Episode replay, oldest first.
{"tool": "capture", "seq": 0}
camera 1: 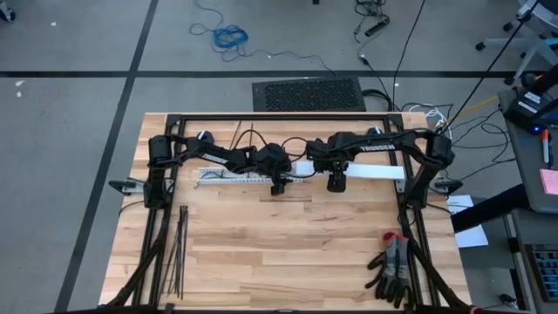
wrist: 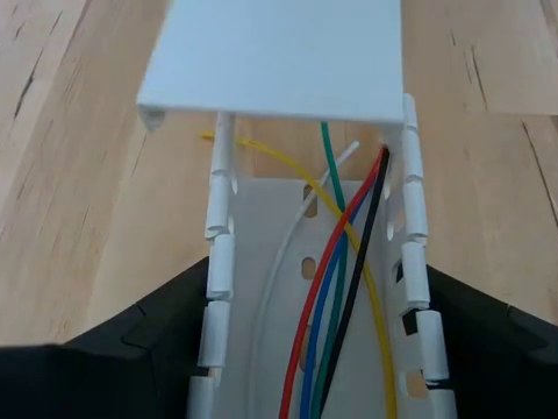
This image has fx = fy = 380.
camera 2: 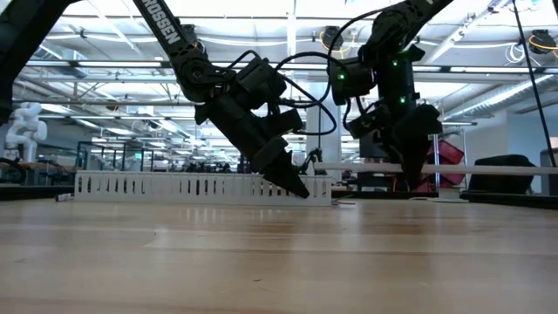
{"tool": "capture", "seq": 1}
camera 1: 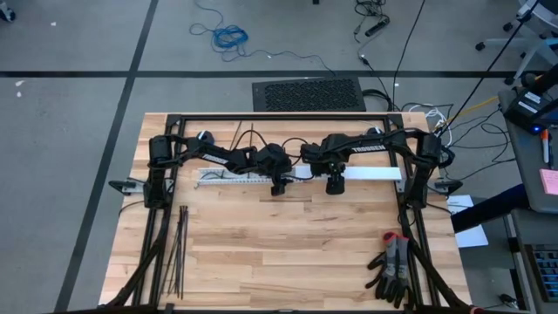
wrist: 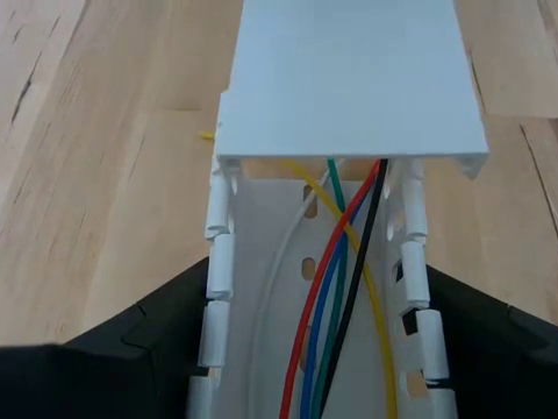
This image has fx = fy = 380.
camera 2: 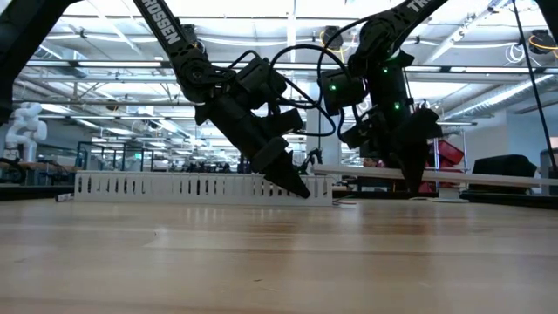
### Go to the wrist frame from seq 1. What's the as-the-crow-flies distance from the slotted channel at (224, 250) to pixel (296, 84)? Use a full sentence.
The distance of the slotted channel at (224, 250) from pixel (296, 84) is about 41 mm.

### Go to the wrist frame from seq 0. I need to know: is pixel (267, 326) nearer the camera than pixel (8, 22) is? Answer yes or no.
Yes

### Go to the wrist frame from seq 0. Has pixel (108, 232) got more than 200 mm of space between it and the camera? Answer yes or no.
No

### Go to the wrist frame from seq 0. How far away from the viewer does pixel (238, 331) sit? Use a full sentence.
From the lens, pixel (238, 331) is about 107 mm away.

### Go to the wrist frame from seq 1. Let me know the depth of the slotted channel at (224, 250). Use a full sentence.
Judging by eye, the slotted channel at (224, 250) is 83 mm from the camera.

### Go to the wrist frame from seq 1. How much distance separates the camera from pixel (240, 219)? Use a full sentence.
Seen from the camera, pixel (240, 219) lies at a depth of 121 mm.

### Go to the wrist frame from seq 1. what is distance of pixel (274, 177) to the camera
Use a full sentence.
Seen from the camera, pixel (274, 177) lies at a depth of 124 mm.

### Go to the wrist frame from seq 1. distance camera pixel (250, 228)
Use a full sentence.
Pixel (250, 228) is at a depth of 119 mm.

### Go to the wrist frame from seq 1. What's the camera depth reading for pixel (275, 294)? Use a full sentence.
Seen from the camera, pixel (275, 294) lies at a depth of 110 mm.

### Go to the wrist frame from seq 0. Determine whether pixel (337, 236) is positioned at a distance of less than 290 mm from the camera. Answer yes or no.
Yes

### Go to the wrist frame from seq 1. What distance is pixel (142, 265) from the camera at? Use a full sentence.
Judging by eye, pixel (142, 265) is 121 mm from the camera.

